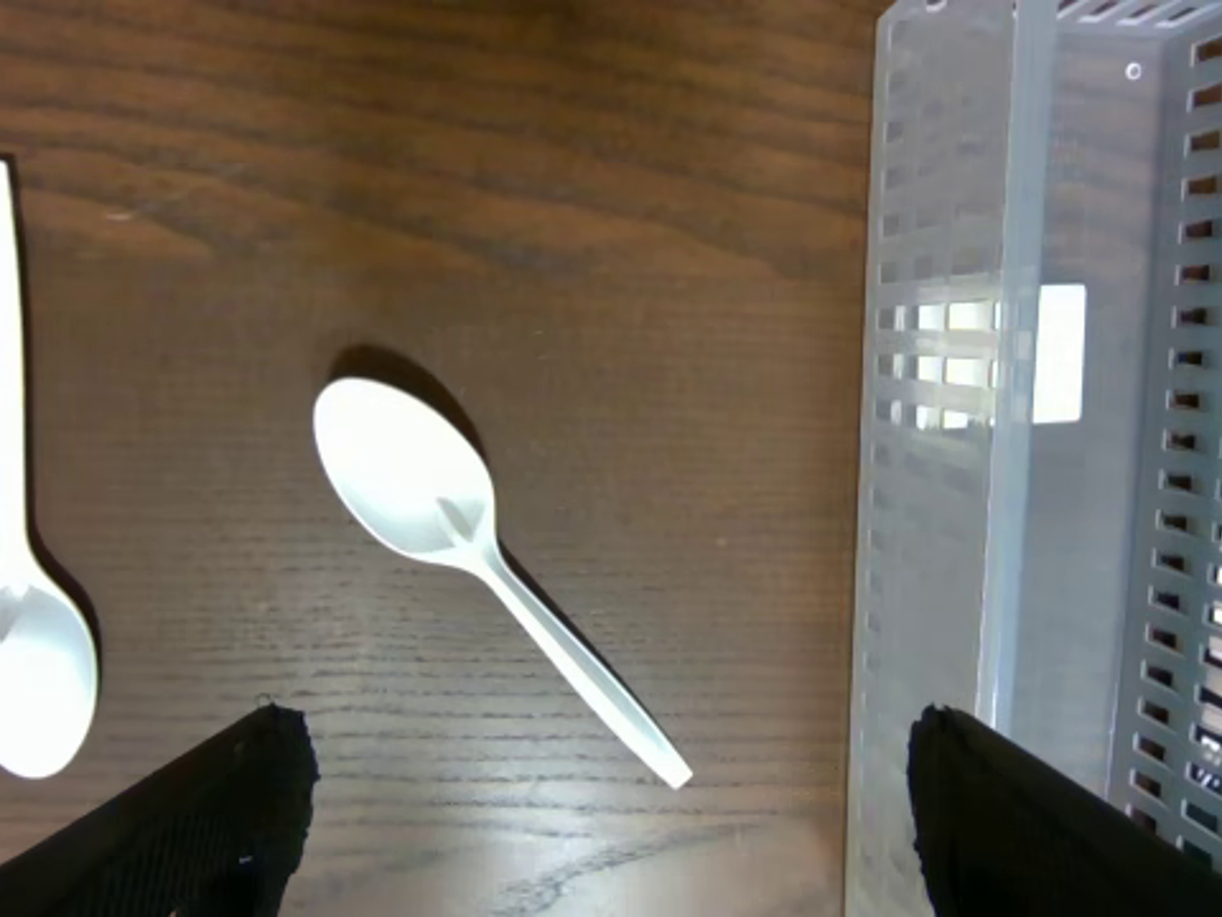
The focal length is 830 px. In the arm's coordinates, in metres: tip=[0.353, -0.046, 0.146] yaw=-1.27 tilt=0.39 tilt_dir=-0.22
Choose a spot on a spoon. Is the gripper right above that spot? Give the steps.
Spoon: at (406, 469)
Going straight down, the gripper lands at: (494, 514)
Offset right in the picture ≈ -0.025 m
Offset up in the picture ≈ 0.013 m
Picture right, in the arm's axes = (cos(yaw), sin(yaw)) = (cos(-1.27), sin(-1.27)) = (0.296, -0.955)
Picture up, in the arm's axes = (-sin(yaw), cos(yaw)) = (0.955, 0.296)
Move = offset right × picture right + offset up × picture up = -0.025 × (0.296, -0.955) + 0.013 × (0.955, 0.296) = (0.005, 0.028) m
Goal = tip + move = (0.353, -0.046) + (0.005, 0.028) = (0.358, -0.018) m
Distance to move = √(0.005² + 0.028²) = 0.028 m
Lined up (within 0.02 m)? 0.028 ≥ 0.02, so no
